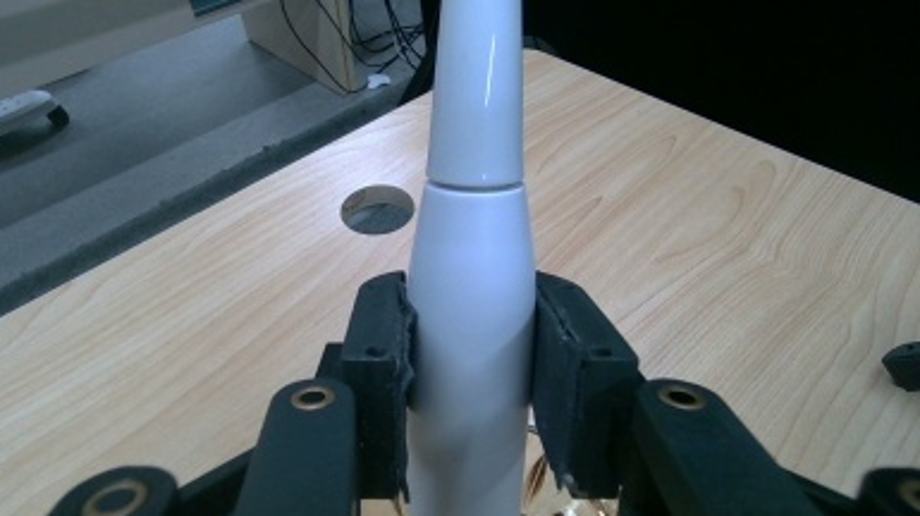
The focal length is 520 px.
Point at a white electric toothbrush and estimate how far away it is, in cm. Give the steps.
Pixel: (471, 263)
Edges: (409, 286), (534, 286)
Span in pixels = 534 - 409 = 125 px
Actual span ≈ 2.2 cm
Distance = focal length · actual span / span in pixels = 520 · 2.2 / 125 = 9.2 cm
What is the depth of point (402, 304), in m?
0.095
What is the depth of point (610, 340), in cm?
7.9
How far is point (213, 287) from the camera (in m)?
0.311
